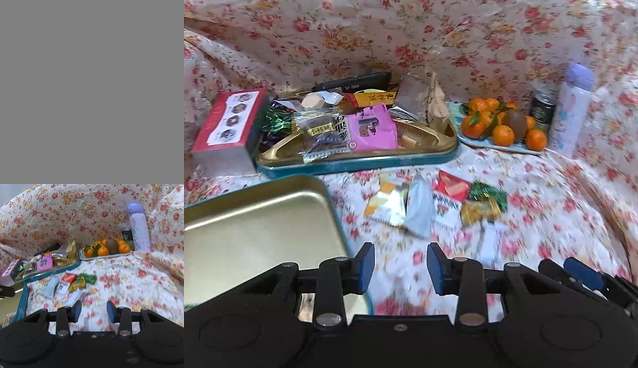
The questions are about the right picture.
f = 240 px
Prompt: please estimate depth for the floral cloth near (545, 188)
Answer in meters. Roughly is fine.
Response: I'd say 0.35 m.

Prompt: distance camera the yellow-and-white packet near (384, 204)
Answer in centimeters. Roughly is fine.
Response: About 29 cm from the camera.

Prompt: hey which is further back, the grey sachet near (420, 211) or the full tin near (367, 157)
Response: The farther one is the full tin.

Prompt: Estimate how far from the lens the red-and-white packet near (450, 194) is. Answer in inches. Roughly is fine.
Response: I'd estimate 12 in.

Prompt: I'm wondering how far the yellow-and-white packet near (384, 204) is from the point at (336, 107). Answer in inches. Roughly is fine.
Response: I get 7 in.

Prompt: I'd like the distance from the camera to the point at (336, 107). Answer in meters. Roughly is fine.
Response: Roughly 0.35 m from the viewpoint.

